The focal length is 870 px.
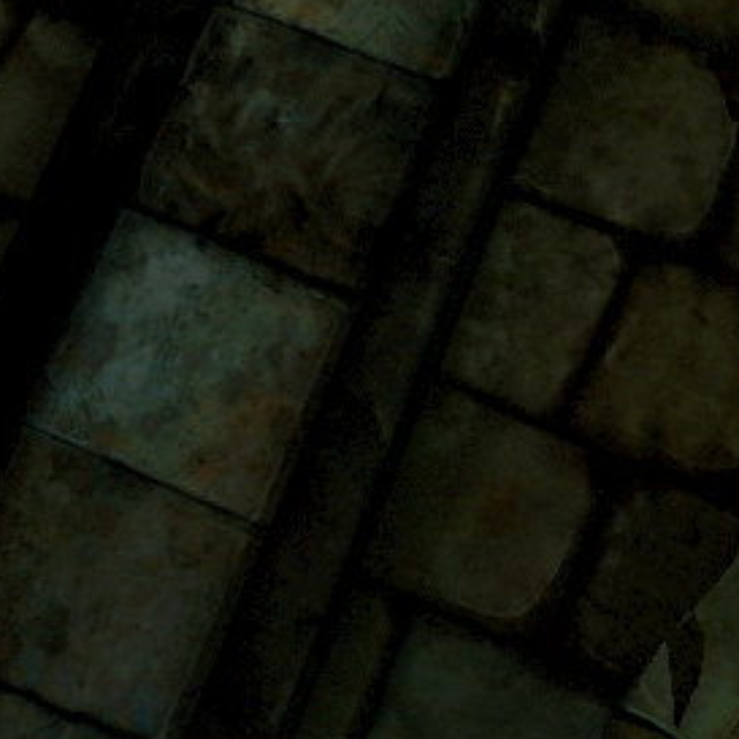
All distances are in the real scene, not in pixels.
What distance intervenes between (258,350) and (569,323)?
424mm

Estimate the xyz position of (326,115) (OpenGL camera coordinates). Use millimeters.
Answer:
(-53, 333, -1113)

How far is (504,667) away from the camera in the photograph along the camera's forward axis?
1.23 meters

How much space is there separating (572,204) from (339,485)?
0.50 m

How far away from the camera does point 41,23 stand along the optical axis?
135 centimetres

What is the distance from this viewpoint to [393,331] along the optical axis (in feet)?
3.50

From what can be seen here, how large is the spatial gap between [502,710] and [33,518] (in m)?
0.66

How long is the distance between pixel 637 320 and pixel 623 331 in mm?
24

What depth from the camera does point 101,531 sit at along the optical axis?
118 centimetres

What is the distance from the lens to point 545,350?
1206 mm

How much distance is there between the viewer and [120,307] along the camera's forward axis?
3.83 ft

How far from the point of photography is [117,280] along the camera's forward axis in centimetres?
117

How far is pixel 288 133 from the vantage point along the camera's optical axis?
1123mm

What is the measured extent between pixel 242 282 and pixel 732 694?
2.77 ft

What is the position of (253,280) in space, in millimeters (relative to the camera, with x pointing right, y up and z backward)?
(-142, 119, -1134)

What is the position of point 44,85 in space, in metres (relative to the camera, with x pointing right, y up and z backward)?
(-0.48, 0.43, -1.34)

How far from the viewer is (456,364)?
1237 mm
